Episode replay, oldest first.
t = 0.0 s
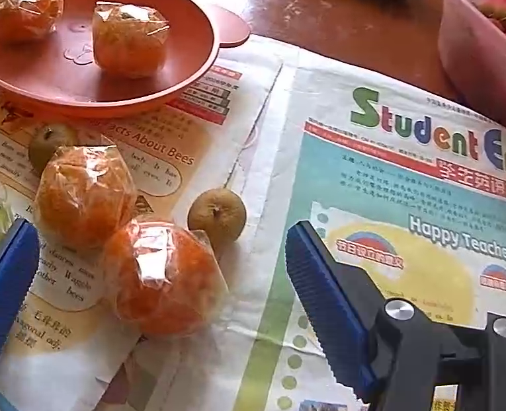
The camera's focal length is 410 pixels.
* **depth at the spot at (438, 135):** 9.2 in
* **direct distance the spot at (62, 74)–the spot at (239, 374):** 6.8 in
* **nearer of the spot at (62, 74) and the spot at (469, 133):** the spot at (62, 74)
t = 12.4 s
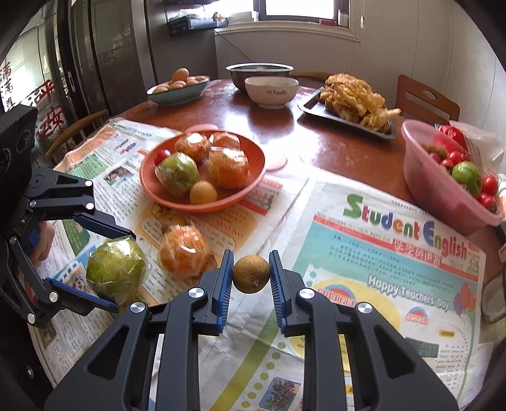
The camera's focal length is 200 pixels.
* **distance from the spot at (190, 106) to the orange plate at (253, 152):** 12.4 in
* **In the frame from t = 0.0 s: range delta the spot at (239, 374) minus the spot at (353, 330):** 2.2 in
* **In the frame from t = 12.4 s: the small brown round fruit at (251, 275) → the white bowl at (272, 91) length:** 13.3 in
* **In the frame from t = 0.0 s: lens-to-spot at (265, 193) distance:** 7.4 in
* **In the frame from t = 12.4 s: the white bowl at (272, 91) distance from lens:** 12.5 in
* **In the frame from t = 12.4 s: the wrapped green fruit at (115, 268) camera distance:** 4.0 in
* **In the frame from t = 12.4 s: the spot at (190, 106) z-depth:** 16.4 in
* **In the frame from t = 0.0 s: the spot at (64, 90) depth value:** 7.4 in
